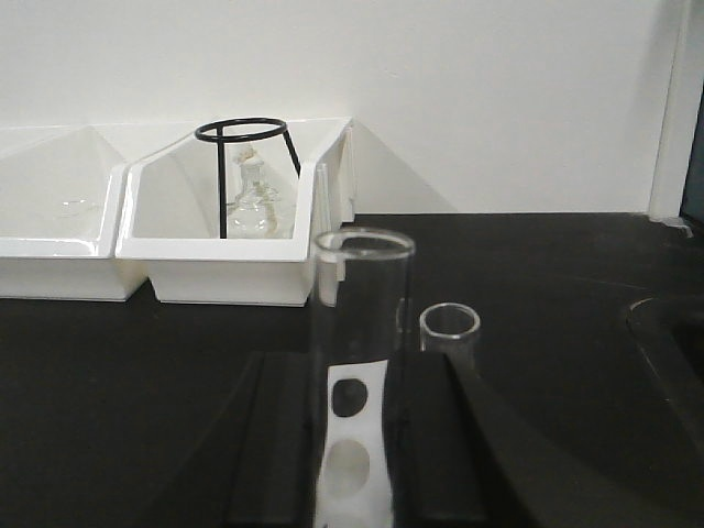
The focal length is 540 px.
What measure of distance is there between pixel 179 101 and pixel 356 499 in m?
0.58

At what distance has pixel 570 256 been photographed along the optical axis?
496 millimetres

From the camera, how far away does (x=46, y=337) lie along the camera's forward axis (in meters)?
0.43

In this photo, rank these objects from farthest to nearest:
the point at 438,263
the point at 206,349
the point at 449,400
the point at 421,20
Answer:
the point at 421,20 > the point at 438,263 > the point at 206,349 > the point at 449,400

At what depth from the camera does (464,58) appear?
548 mm

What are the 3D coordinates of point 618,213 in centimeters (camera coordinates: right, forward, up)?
(28.1, 57.8, 3.4)

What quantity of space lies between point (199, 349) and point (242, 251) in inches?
3.06

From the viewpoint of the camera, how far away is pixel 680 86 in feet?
1.71

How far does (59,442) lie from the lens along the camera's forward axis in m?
0.32

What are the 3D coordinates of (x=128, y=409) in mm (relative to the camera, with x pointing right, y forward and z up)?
(-139, 341, -102)

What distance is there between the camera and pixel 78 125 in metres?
0.62

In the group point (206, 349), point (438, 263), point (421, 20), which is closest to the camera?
point (206, 349)

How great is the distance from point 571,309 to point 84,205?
1.654ft

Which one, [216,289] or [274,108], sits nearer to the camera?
[216,289]

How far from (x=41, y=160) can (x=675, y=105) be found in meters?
0.62

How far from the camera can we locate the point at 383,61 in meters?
0.56

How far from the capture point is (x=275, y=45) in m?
0.57

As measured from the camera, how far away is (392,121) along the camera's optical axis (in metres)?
0.58

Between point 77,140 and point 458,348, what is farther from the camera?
point 77,140

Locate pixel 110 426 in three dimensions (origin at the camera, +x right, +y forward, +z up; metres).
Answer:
(-0.144, 0.328, -0.108)

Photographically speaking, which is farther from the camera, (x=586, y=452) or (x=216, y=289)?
(x=216, y=289)

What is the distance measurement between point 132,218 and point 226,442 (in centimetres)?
38.5
